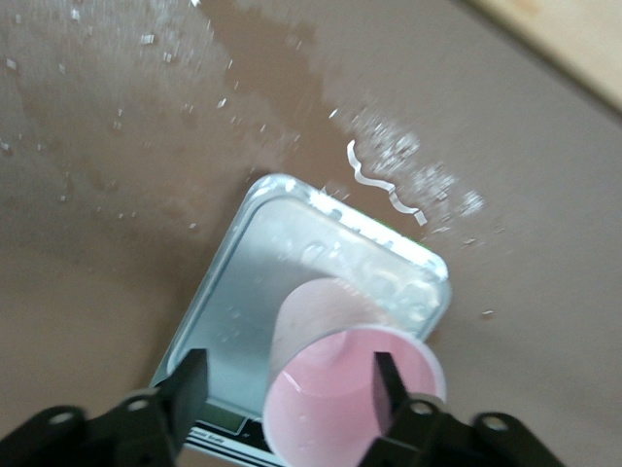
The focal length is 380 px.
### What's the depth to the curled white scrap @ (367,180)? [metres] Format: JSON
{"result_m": 0.254}

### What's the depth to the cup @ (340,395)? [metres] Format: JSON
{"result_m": 0.201}

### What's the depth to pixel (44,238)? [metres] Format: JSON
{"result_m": 0.238}

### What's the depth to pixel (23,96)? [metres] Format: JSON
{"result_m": 0.217}

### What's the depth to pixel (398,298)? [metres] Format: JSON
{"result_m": 0.233}

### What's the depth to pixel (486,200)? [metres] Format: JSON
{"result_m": 0.269}

